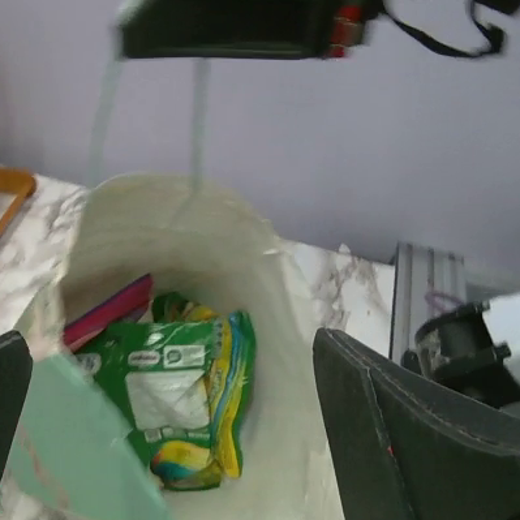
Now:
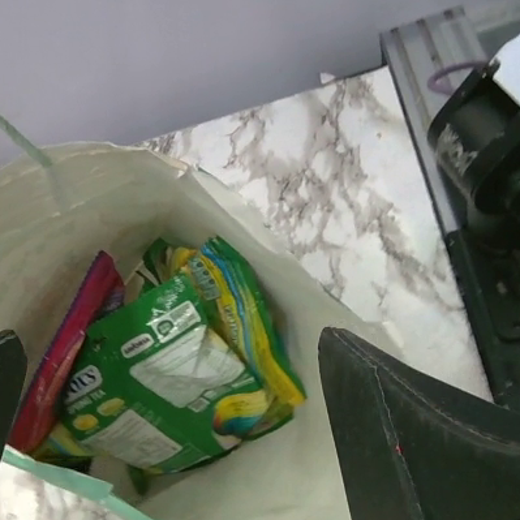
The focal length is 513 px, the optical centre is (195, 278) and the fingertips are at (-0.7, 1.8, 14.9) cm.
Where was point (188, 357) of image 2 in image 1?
[176, 389]
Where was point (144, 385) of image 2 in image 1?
[128, 393]
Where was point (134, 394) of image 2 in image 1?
[116, 396]
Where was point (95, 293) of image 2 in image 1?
[128, 302]
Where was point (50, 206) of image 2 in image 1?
[163, 218]
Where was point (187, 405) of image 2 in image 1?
[144, 430]
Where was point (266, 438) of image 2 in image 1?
[187, 494]
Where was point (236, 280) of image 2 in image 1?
[240, 353]
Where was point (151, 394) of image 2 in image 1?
[128, 404]
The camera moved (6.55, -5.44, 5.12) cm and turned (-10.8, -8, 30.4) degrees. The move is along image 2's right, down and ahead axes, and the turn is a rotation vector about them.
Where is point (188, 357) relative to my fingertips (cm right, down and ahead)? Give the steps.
Match in image 1: (176, 389)
Lens distortion: small
Without the rotation = (176, 389) rotated by (10.8, 8, -30.4) degrees = (278, 271)
Shift in x = 278 − 188 = 90 px
Pixels from centre = 278 − 195 = 83 px
Depth = (focal length × move right − pixels from centre × move ahead) / shift = (513 × 6.55 − 83 × 5.12) / 90 = (3360.15 − 424.96) / 90 = 2935.19 / 90 = 32.6 cm
Right of the camera = (x − centre x) × depth / focal length = (188 − 195) × 32.6 / 513 = -0.4 cm
Down from the camera = (y − centre y) × depth / focal length = (357 − 278) × 32.6 / 513 = 5.0 cm
From the fingertips = (right, down, depth) − fingertips = (-0.4, 5.0, 32.6) − (-0.7, 1.8, 14.9) = (0.3, 3.2, 17.7) cm
Between the fingers? no
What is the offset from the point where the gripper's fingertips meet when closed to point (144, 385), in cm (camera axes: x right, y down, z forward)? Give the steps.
Match in image 1: (128, 393)
Lens distortion: small
Without the rotation = (128, 393) rotated by (10.8, 8, -30.4) degrees = (238, 298)
Shift in x = 238 − 144 = 94 px
Pixels from centre = 238 − 195 = 43 px
Depth = (focal length × move right − pixels from centre × move ahead) / shift = (513 × 6.55 − 43 × 5.12) / 94 = (3360.15 − 220.16) / 94 = 3139.99 / 94 = 33.4 cm
Right of the camera = (x − centre x) × depth / focal length = (144 − 195) × 33.4 / 513 = -3.3 cm
Down from the camera = (y − centre y) × depth / focal length = (385 − 278) × 33.4 / 513 = 7.0 cm
From the fingertips = (right, down, depth) − fingertips = (-3.3, 7.0, 33.4) − (-0.7, 1.8, 14.9) = (-2.6, 5.2, 18.5) cm
Between the fingers? no
